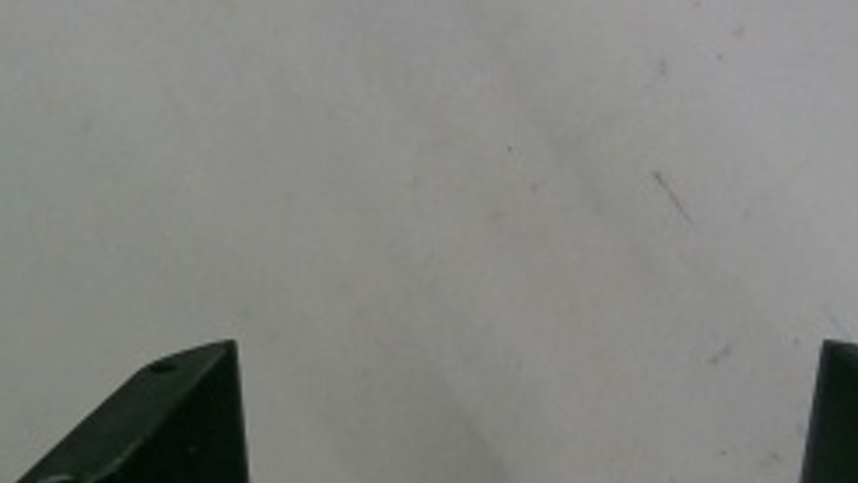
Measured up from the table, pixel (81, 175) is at 0.0 in.
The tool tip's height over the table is 2.5 in.
